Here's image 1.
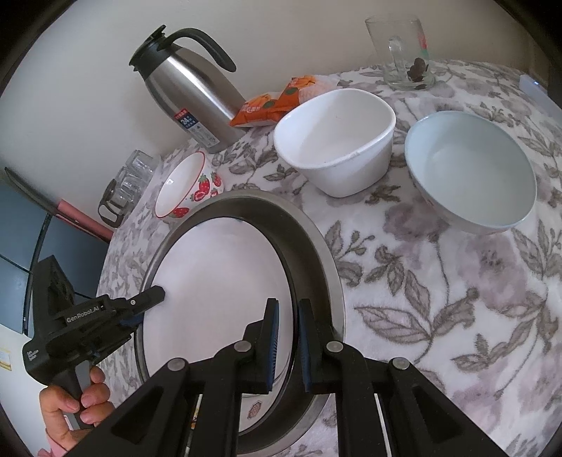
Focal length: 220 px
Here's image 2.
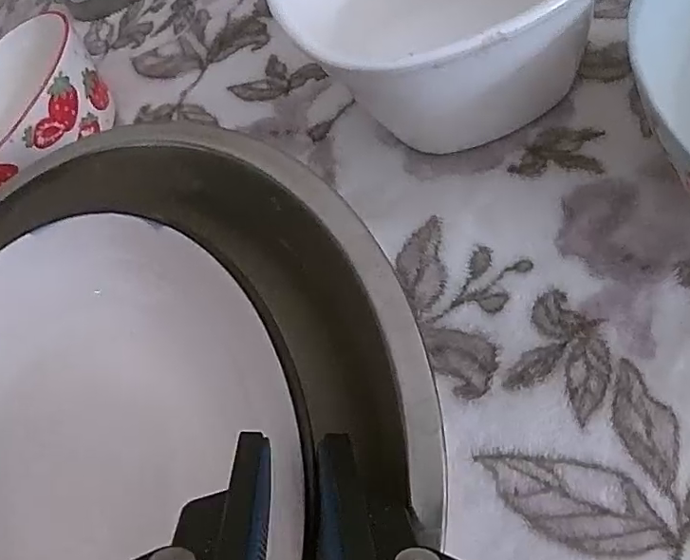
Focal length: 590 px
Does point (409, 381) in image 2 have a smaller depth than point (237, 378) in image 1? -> no
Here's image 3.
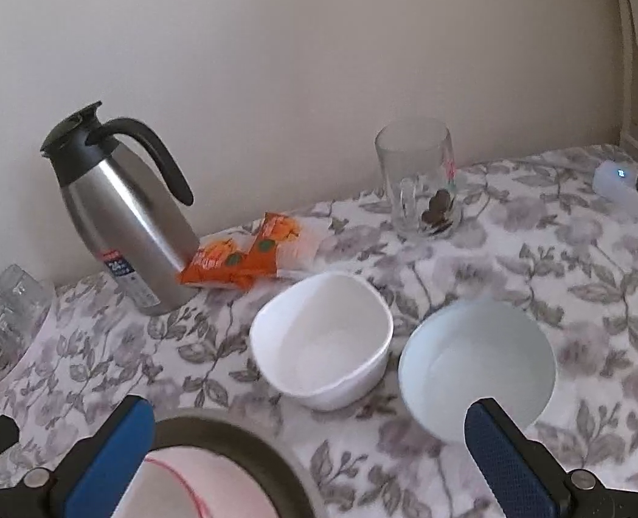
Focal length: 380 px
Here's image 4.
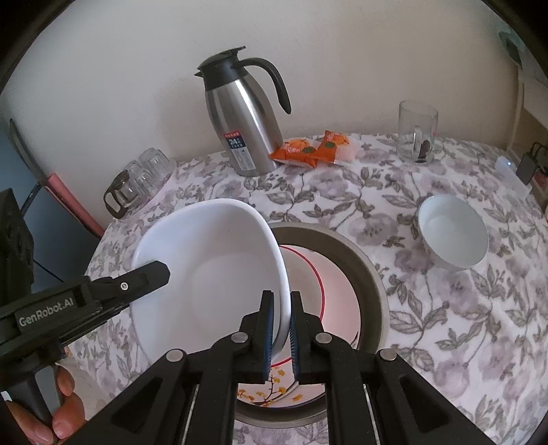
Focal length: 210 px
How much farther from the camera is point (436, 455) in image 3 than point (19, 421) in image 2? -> 2.2 in
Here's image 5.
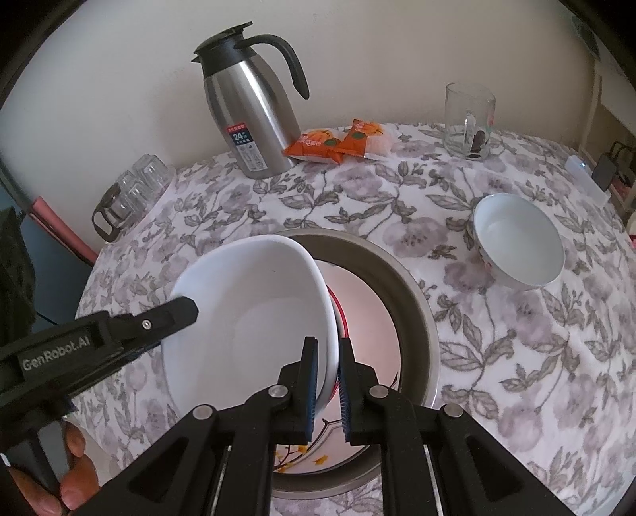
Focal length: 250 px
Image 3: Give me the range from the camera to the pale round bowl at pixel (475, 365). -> 10.6 in
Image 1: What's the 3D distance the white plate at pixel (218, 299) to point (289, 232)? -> 3.4 in
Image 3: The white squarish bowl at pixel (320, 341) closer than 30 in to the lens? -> yes
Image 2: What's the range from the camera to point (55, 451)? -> 7.0 in
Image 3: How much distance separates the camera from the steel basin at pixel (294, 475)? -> 8.2 in
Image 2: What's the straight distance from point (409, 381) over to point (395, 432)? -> 0.4 in
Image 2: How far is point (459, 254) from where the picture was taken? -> 7.3 in
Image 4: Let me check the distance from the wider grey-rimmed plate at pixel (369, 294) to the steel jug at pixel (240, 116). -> 13.9 in
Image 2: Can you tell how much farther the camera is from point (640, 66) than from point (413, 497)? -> 1.0 in
